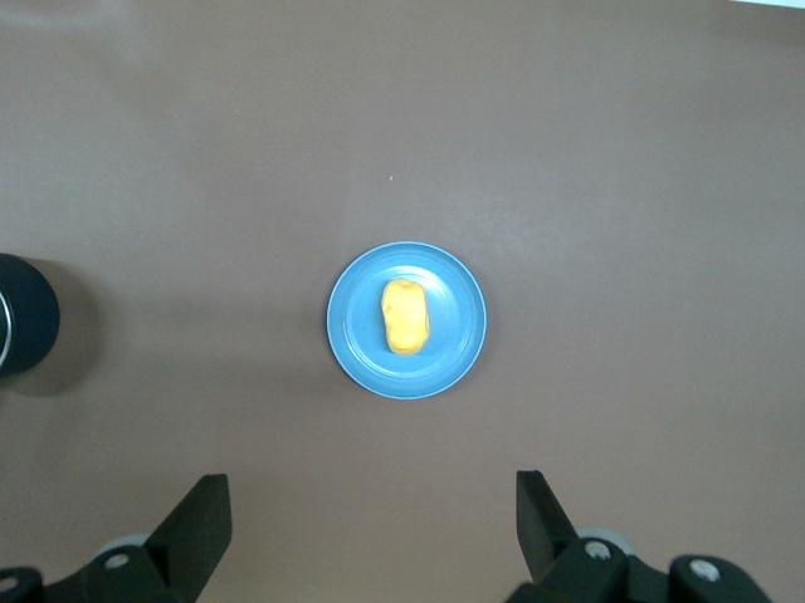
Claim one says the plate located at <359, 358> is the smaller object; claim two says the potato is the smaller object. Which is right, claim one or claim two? claim two
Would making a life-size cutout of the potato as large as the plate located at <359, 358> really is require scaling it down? no
